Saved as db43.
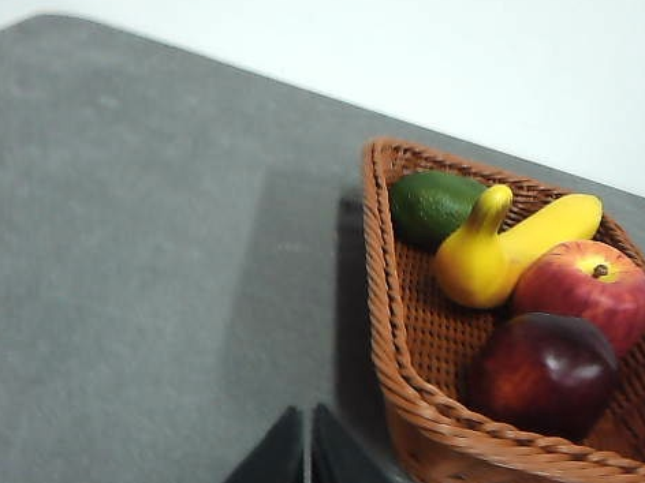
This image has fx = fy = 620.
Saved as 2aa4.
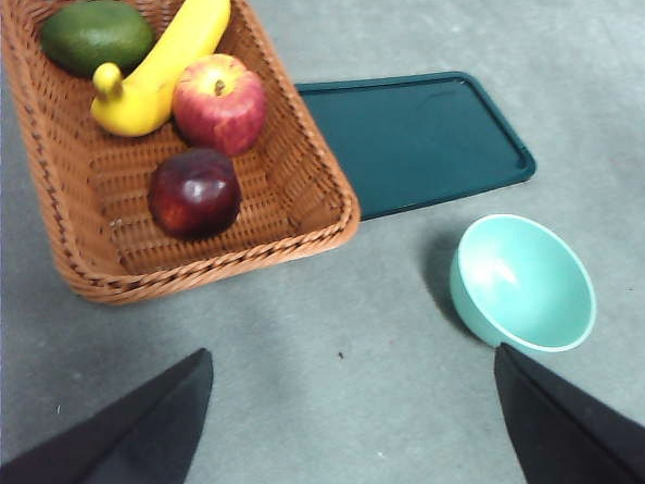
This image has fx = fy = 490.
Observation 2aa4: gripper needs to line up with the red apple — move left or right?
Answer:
Left.
